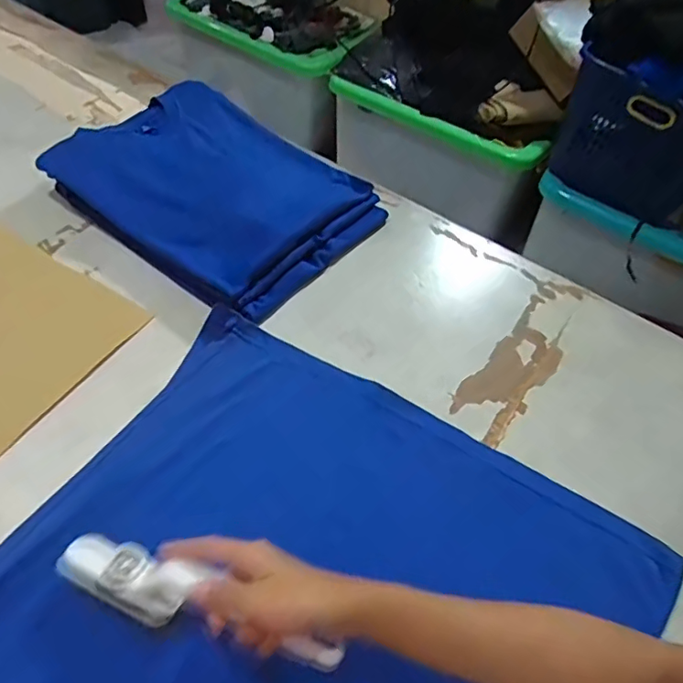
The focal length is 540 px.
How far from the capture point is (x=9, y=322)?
2.077ft

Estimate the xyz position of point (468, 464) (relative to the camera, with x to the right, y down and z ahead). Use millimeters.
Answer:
(121, 117, 515)

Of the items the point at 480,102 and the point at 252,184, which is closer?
the point at 252,184

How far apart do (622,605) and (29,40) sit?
1208 mm

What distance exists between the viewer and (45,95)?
0.876 metres

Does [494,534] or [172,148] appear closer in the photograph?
[494,534]

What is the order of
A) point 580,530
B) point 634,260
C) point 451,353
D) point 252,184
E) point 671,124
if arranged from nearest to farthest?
point 580,530
point 451,353
point 252,184
point 671,124
point 634,260

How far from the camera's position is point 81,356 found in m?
0.661

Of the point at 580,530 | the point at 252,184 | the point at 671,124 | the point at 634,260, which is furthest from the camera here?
the point at 634,260

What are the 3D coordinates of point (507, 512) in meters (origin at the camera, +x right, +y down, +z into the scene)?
(0.154, 0.158, 0.499)

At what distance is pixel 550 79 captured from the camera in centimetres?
156.6

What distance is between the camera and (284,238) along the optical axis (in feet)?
2.093

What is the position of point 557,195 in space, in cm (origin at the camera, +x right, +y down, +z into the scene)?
(57.8, -39.1, 144.6)

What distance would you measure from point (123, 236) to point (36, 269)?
0.105 meters

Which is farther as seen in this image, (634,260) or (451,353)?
(634,260)

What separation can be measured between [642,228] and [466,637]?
134.1cm

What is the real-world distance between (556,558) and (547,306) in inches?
11.56

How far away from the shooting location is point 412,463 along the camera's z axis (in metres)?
0.530

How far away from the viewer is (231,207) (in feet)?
2.176

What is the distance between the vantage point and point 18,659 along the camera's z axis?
0.378 metres

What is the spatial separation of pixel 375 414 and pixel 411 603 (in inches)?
8.49

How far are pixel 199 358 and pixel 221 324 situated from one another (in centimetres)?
4.4

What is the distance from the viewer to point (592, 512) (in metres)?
0.493
